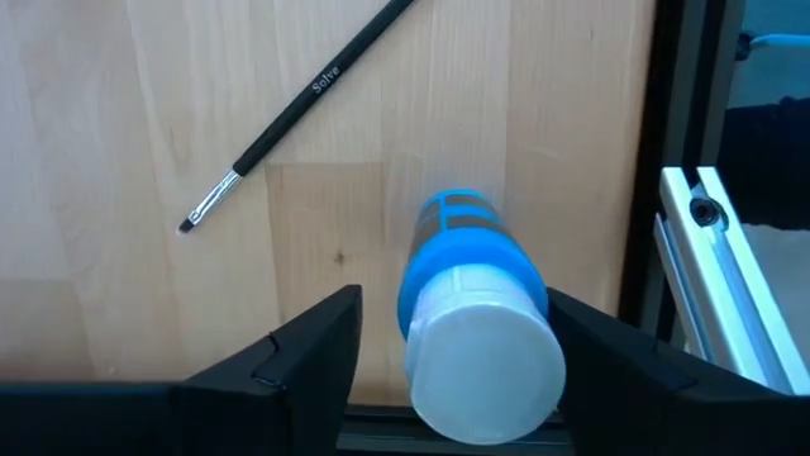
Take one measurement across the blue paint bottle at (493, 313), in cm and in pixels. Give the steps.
Physical size ≈ 3.1 cm
Endpoints: (400, 328), (547, 305)
Apparent size = √((547 - 400)² + (328 - 305)²) = 149 px
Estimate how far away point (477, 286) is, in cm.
7.2
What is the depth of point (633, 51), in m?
0.145
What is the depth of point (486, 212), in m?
0.121
